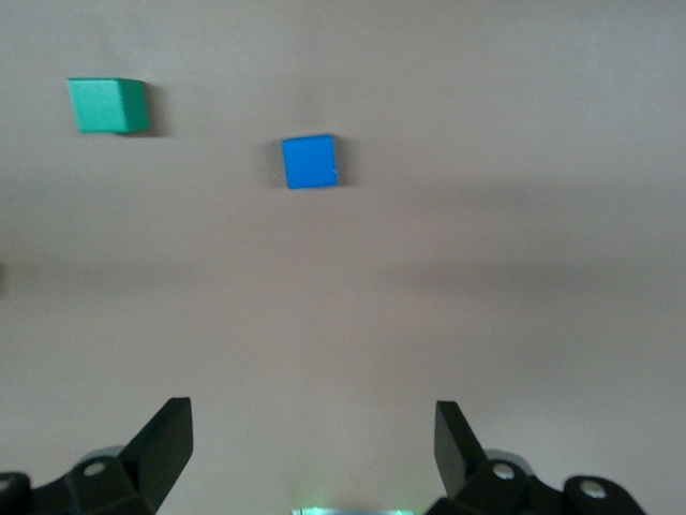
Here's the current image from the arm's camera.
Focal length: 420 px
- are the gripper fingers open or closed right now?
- wide open
- What margin of depth does the point at x=406, y=459 have over the green cube at x=106, y=104?
- 8.7 inches
- From the camera, how far is the point at x=307, y=267?
- 19.8 inches
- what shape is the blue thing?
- It's a cube.
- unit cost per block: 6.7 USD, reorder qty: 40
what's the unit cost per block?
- 6.7 USD
- What's the depth of the blue cube at x=309, y=161 in this frame?
- 16.3 inches
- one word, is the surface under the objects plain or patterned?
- plain
